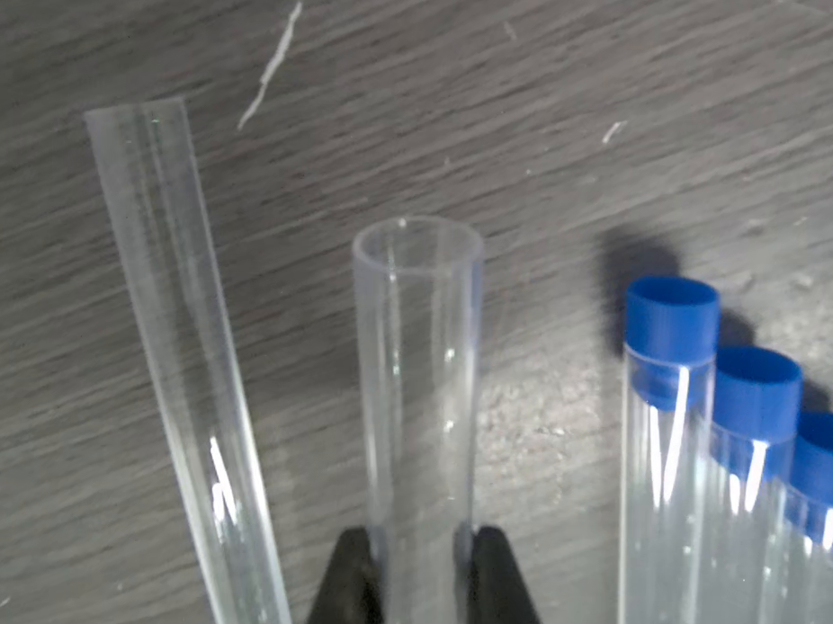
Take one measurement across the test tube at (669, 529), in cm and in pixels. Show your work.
Actual span: about 1.6 cm
Opposite edges: (620, 528), (699, 531)
Apparent span = sqrt((699 - 620)^2 + (531 - 528)^2) = 79 px
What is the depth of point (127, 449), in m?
0.124
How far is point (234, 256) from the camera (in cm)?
11.4
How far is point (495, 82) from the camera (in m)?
0.106
